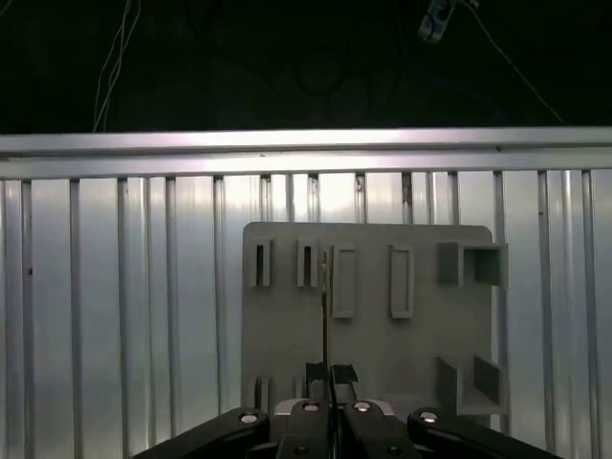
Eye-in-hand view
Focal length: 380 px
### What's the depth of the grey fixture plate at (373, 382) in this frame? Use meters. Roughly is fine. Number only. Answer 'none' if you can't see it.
0.31

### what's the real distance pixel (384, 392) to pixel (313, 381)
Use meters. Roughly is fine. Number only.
0.20

